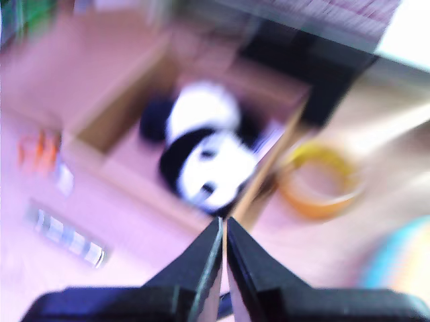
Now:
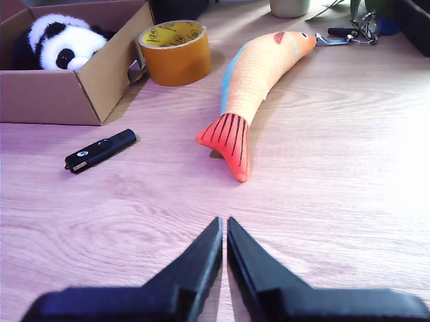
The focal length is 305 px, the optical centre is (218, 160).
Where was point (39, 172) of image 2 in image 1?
hidden
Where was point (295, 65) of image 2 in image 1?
out of view
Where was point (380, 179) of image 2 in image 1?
out of view
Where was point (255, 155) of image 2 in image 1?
out of view
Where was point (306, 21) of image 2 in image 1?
out of view
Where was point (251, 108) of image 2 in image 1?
out of view
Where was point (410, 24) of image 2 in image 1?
out of view
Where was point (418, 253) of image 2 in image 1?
out of view
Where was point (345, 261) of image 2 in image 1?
out of view
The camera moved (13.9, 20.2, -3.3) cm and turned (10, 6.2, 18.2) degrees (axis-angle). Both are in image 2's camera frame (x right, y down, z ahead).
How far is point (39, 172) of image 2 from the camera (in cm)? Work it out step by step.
Same point in image 1: hidden, so can't triangulate
Depth by eye ≈ 30.3 cm
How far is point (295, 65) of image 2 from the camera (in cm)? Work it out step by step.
Same point in image 1: out of view, so can't triangulate
Depth by eye ≈ 39.3 cm
